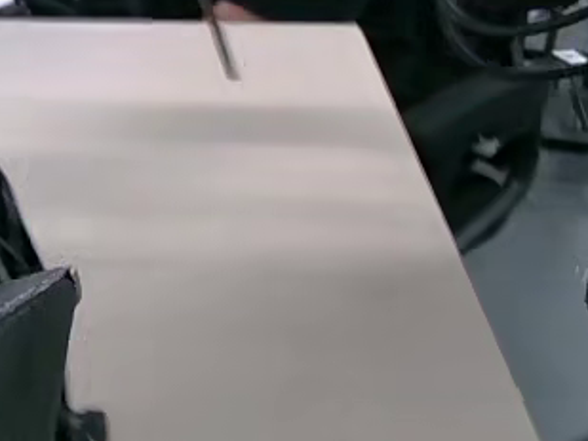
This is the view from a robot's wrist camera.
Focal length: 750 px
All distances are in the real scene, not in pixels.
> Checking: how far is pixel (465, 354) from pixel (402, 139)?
20.9 centimeters
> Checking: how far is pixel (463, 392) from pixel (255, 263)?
11.4 centimeters
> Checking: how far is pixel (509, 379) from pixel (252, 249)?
13.2 centimeters
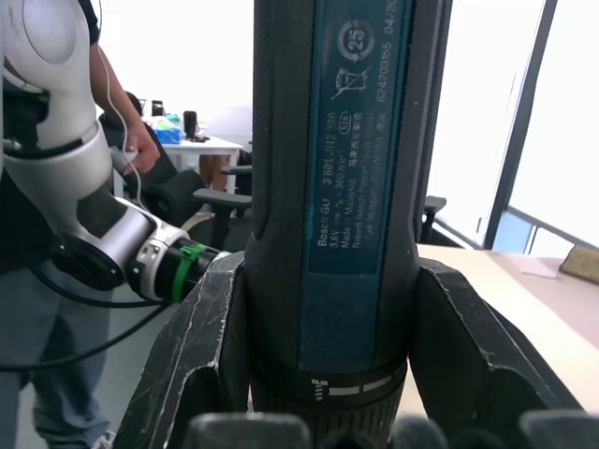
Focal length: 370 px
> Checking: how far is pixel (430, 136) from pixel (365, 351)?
4.4 centimeters
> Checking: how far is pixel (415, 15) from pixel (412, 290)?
5.2 centimeters
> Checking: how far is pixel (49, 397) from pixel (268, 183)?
105.3 centimeters
